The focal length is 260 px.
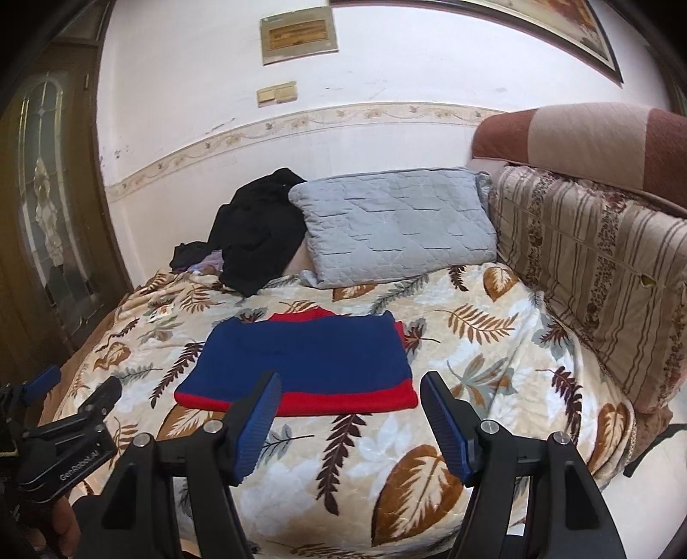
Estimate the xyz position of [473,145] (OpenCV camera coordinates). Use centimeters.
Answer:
(53.9, -67.8, 89.8)

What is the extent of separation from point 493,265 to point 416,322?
13.34 inches

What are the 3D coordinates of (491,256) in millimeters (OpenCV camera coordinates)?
(438, -144, 713)

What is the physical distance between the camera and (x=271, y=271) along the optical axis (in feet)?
2.655

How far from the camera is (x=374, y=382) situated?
15.55 inches

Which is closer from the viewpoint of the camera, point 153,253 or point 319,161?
point 319,161

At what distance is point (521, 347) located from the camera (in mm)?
401

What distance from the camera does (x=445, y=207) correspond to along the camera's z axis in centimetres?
71.9

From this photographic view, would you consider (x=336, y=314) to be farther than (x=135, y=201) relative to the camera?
No

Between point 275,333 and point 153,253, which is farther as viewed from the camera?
point 153,253

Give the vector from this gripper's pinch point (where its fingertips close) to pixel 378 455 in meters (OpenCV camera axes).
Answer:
(0.038, 0.160, 0.171)

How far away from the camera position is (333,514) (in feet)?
0.785

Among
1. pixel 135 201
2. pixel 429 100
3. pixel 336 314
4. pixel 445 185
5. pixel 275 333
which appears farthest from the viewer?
pixel 135 201

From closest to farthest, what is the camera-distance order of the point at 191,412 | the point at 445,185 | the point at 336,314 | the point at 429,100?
the point at 191,412, the point at 336,314, the point at 445,185, the point at 429,100

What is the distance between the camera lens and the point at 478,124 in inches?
33.73

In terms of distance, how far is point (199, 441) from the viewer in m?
0.065

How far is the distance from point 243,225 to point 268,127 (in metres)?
0.469

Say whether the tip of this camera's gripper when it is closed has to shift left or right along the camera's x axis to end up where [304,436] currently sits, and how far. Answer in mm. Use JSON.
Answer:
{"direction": "left", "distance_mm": 63}

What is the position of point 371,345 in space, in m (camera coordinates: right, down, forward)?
(0.040, 0.074, 0.464)

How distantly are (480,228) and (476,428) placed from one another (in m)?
0.775

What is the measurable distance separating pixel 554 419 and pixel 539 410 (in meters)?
0.030

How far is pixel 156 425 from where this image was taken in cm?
33.7

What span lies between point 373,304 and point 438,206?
0.367 metres

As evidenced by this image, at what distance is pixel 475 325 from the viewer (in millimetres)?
513

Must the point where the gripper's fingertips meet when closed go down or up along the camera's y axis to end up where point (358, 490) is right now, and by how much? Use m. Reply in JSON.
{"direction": "down", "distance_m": 0.190}

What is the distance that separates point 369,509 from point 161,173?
1.470 m

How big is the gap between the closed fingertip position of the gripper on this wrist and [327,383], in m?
0.290
